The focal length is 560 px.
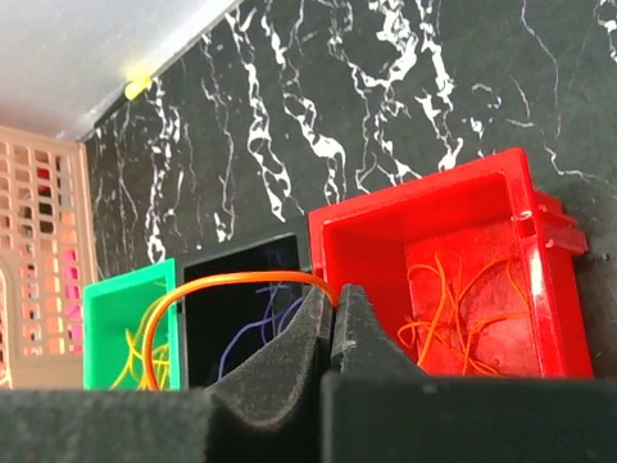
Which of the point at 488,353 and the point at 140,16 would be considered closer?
the point at 488,353

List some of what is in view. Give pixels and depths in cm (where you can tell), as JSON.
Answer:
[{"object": "orange cable", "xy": [207, 284]}, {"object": "red bin", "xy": [553, 291], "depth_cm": 21.3}]

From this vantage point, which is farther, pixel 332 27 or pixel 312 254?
pixel 332 27

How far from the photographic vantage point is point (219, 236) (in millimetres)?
477

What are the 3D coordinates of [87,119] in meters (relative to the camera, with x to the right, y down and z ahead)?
(-0.246, -0.126, 0.654)

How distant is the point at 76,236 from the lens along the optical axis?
610 millimetres

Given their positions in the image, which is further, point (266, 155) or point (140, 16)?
point (140, 16)

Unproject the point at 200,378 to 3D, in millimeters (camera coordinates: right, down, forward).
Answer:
(-67, 93, 360)

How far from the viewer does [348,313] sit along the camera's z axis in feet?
0.374

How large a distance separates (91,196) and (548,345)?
54.5 centimetres

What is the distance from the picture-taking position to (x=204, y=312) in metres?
0.374

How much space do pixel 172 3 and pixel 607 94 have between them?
15.59 inches

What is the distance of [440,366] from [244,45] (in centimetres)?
32.0

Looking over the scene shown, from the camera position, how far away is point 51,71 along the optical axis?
1.929 ft

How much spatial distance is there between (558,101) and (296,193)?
0.199 m

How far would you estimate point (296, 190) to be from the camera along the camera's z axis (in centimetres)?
42.2

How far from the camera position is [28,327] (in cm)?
54.0

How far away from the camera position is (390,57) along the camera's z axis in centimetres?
37.6
